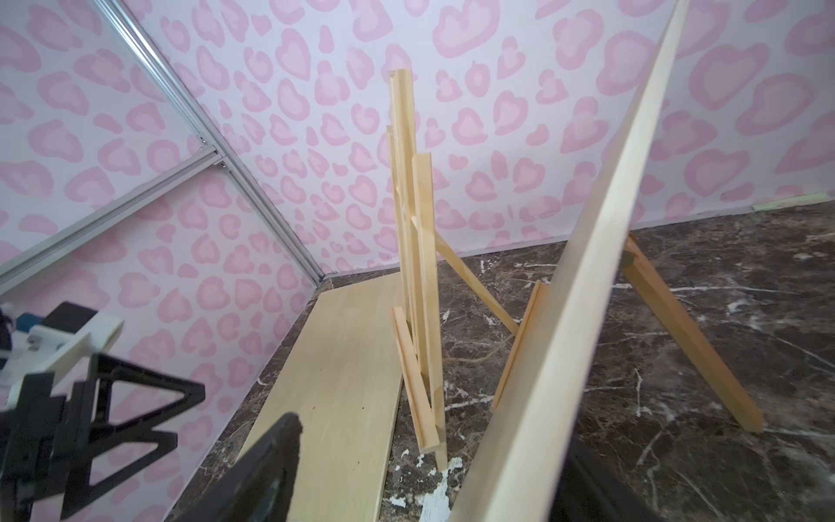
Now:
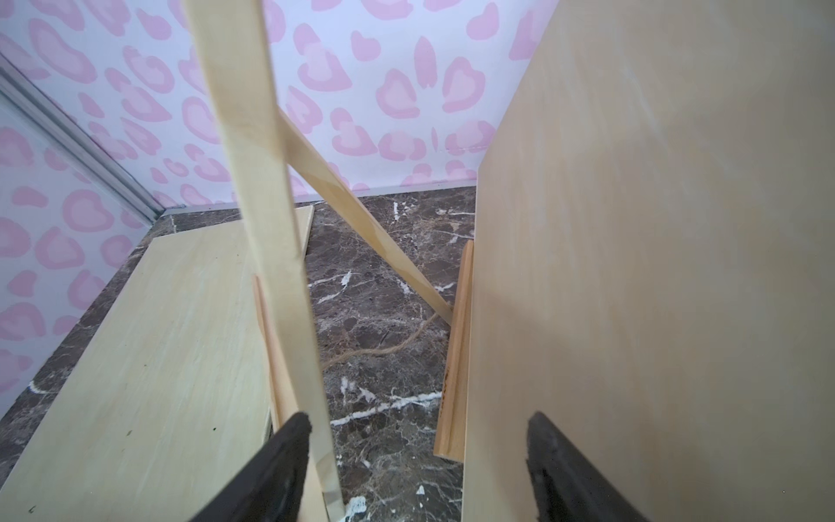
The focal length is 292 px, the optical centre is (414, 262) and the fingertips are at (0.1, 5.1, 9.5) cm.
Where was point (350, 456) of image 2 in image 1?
[450, 431]
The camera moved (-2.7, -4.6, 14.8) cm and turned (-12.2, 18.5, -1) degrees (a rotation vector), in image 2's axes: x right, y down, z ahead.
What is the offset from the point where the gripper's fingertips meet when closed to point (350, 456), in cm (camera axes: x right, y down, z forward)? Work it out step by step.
In image 1: (450, 431)
Lens distortion: small
With the camera's turn undone = (450, 431) rotated by (12.2, -18.5, 1) degrees = (353, 357)
Disparity in y = 357 - 456 = -99 px
Pixels from centre = 357 - 262 = 95 px
Depth = (focal length * move down - pixels from centre * move ahead) / disparity = (292 * (-4.6) - 95 * 14.8) / (-99) = (-1343.2 - 1406) / (-99) = -2749.2 / (-99) = 27.8 cm
Right of the camera ~ -6.1 cm
Down from the camera ~ 17.2 cm
From the fingertips = (right, down, depth) - fingertips = (-6.1, 17.2, 27.8) - (0.1, 5.1, 9.5) = (-6.2, 12.1, 18.3) cm
Between the fingers? no
